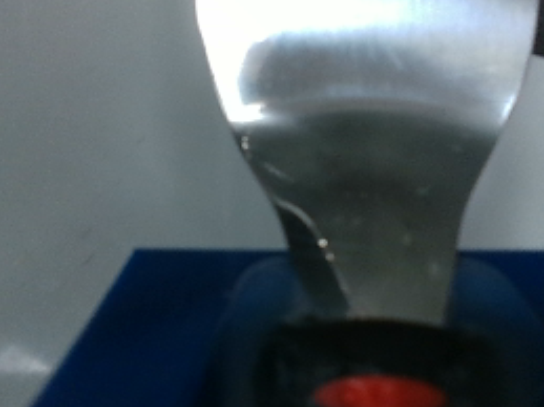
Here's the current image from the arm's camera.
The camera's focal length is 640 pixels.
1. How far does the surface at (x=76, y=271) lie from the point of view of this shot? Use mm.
147
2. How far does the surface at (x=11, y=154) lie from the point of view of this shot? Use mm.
159
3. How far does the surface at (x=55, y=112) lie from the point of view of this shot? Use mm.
164
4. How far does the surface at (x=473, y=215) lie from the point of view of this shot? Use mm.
158
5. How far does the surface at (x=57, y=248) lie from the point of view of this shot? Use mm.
149
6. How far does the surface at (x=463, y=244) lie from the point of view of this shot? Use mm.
154
